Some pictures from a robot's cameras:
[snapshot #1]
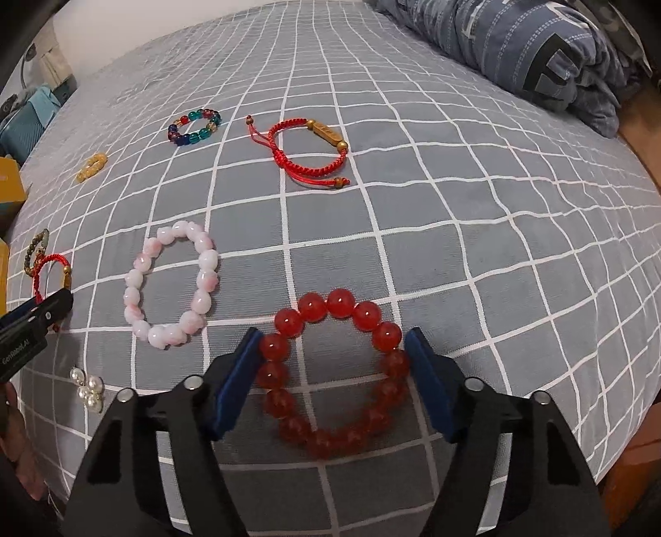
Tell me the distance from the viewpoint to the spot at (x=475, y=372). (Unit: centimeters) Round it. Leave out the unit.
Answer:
10
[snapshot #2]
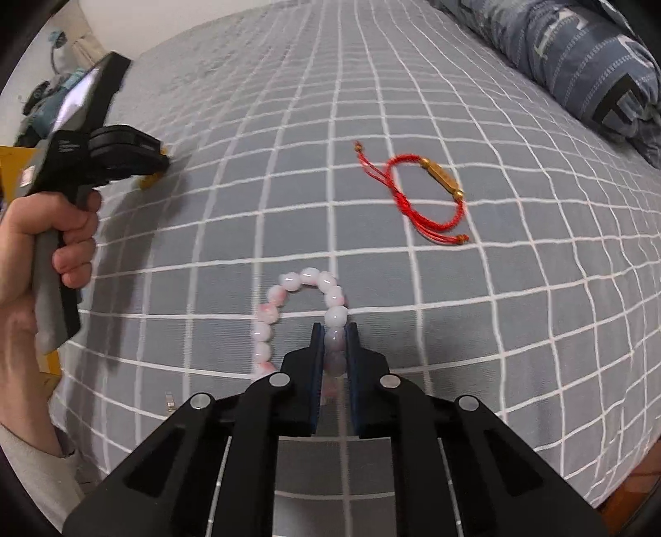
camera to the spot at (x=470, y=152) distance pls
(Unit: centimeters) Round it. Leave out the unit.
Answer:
18
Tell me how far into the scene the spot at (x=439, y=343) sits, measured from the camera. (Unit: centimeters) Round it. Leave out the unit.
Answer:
13
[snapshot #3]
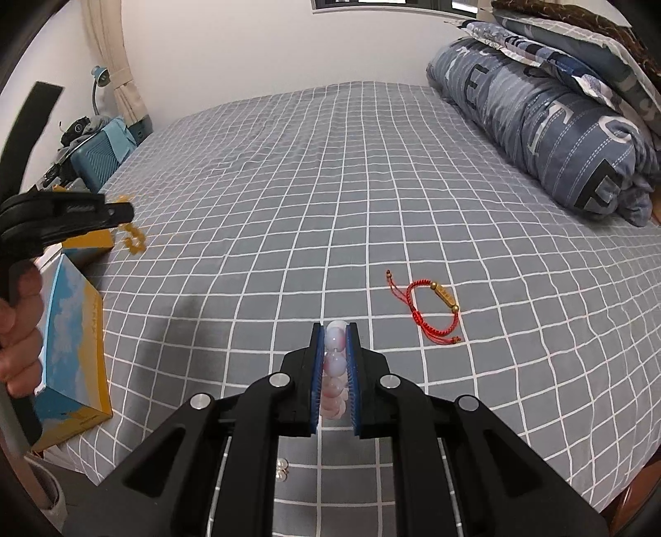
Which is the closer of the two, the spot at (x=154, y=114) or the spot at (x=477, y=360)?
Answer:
spot at (x=477, y=360)
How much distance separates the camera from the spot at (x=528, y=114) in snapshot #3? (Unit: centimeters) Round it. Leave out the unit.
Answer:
35
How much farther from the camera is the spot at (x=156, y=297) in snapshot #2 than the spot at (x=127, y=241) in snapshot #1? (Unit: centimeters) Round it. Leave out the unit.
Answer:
2
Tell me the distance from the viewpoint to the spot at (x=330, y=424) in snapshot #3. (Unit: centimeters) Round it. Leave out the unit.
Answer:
19
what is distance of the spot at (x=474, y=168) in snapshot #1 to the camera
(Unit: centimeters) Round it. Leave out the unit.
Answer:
16
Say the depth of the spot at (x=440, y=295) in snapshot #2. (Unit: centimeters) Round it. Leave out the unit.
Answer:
14
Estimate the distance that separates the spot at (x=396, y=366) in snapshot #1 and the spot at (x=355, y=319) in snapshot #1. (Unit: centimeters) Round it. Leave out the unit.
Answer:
3
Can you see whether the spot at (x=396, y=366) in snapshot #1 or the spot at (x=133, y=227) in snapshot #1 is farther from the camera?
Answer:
spot at (x=133, y=227) in snapshot #1
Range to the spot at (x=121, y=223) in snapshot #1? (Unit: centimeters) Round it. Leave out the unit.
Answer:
14
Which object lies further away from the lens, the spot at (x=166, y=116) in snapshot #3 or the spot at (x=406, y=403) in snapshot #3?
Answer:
spot at (x=166, y=116) in snapshot #3
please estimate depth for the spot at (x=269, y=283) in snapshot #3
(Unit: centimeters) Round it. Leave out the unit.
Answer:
30
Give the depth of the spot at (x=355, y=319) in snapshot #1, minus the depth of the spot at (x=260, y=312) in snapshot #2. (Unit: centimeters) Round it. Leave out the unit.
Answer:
-3
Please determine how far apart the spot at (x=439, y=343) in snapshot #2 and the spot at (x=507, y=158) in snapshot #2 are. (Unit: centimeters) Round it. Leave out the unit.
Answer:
18
